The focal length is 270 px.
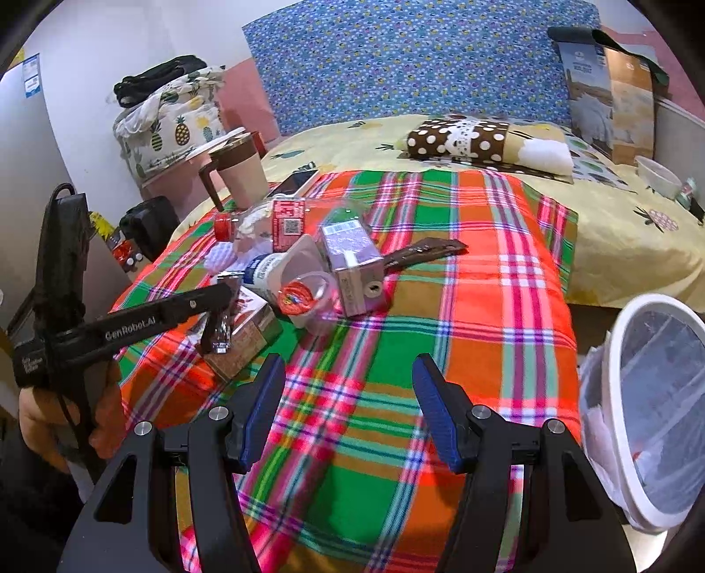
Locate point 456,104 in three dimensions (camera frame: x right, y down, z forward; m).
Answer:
(0.536, -0.910, 0.993)

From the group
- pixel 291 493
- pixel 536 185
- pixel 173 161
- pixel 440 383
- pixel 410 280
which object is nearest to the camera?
pixel 440 383

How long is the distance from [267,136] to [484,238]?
156.6cm

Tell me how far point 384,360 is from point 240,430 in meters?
0.132

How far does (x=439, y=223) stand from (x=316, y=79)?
133.6 centimetres

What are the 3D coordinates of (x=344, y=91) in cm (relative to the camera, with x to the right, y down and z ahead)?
(0.1, -103.2, 111.4)

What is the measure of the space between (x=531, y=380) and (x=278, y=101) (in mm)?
1653

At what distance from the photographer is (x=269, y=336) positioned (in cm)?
22.0

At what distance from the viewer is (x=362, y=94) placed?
43.44 inches

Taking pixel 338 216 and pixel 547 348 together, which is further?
pixel 338 216

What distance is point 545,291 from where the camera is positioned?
7.29 inches

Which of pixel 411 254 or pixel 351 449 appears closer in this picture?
pixel 351 449

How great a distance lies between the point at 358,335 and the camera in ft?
0.687

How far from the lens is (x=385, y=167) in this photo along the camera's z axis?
0.688m

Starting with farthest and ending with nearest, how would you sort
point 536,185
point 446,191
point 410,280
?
point 536,185 > point 446,191 > point 410,280

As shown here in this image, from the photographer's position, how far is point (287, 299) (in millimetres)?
196

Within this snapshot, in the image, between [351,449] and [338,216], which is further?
[338,216]

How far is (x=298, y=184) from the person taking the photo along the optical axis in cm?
46.2

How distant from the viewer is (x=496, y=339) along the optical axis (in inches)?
6.87

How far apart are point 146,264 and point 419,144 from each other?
118.7cm

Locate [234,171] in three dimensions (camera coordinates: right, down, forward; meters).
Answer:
(-0.192, -0.213, 0.413)

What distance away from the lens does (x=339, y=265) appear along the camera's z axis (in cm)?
19.2

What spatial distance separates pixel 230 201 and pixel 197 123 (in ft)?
2.364
